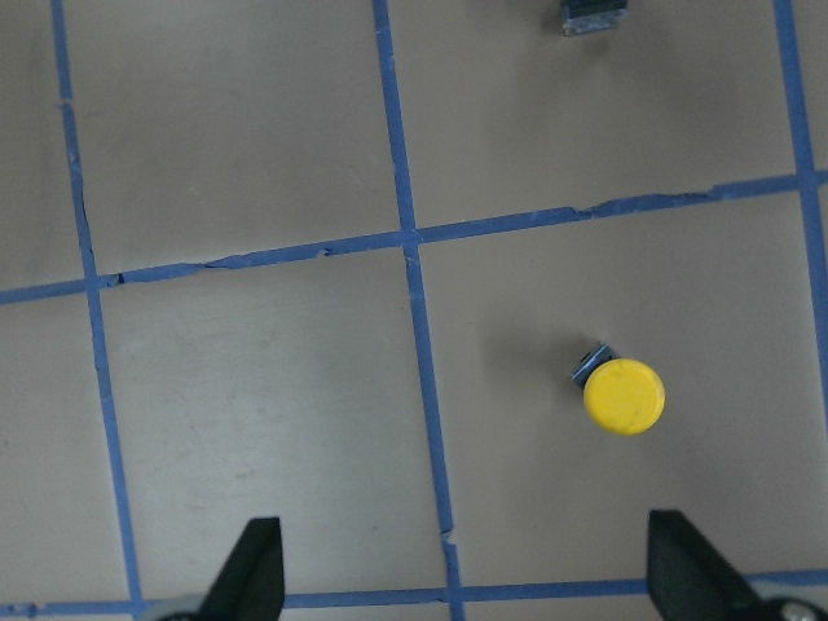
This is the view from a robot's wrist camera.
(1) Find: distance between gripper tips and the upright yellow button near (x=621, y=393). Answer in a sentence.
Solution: The gap from the gripper tips to the upright yellow button near (x=621, y=393) is around 6.8 in.
